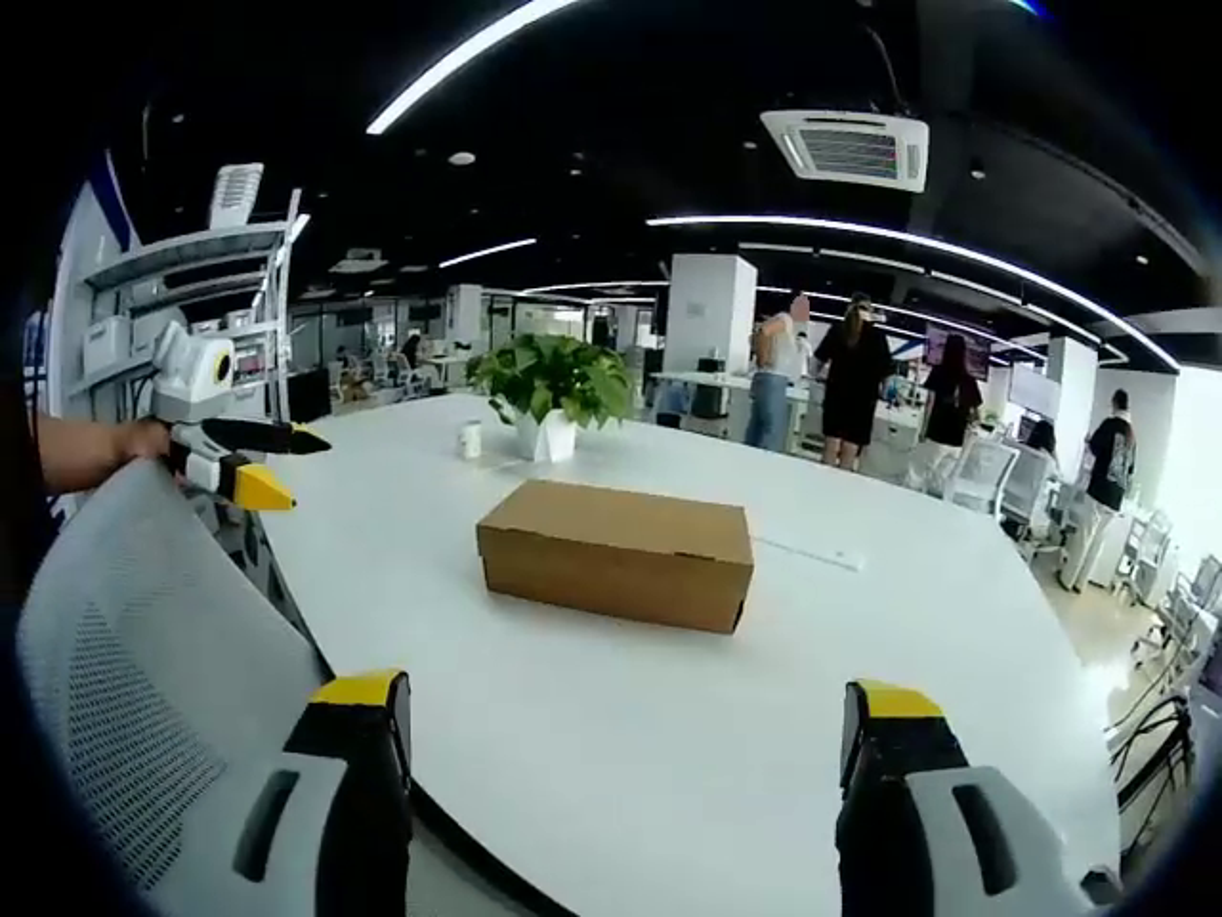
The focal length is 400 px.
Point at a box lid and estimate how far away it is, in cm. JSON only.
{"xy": [631, 520], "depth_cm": 46.0}
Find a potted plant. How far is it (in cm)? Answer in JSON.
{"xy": [548, 383], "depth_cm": 83.7}
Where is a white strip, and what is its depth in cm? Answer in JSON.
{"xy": [663, 220], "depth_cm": 391.4}
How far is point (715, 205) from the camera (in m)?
3.563
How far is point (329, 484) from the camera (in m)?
0.725
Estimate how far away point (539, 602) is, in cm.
44.9
